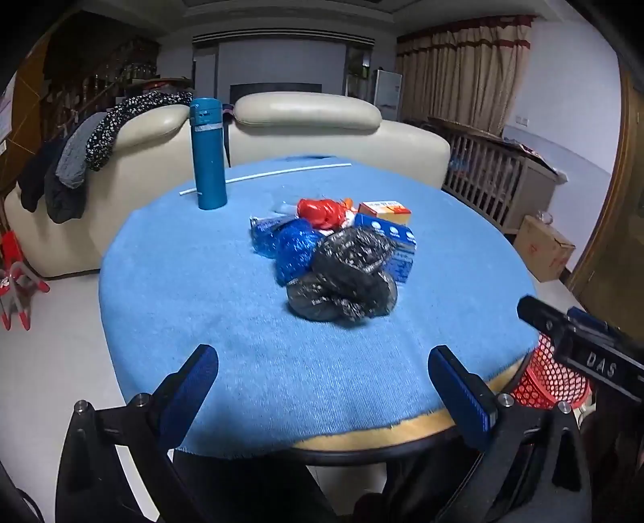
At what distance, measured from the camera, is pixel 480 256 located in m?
0.384

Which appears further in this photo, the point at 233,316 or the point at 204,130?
the point at 204,130

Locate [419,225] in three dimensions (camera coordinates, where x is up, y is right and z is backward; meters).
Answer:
(0.098, 0.190, -0.446)

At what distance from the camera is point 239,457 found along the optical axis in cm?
13.1

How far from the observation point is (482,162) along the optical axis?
1.669 m

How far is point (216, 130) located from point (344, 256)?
359 mm

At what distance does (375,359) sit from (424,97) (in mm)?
4311

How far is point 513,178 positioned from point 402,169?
4.386 feet

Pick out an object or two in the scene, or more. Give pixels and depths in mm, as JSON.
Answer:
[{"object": "blue-clothed round table", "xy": [193, 290], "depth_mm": 261}]

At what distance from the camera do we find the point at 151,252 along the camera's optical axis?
311mm

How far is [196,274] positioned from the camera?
0.927 feet

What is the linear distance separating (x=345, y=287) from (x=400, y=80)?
16.347 ft

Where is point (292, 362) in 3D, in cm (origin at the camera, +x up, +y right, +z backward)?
(-7.4, -2.5, -20.3)

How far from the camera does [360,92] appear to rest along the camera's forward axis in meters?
3.769

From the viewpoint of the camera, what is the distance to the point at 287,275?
26.4 centimetres

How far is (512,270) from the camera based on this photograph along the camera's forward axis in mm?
361

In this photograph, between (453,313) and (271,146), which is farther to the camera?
(271,146)

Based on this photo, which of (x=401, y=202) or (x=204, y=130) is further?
(x=401, y=202)
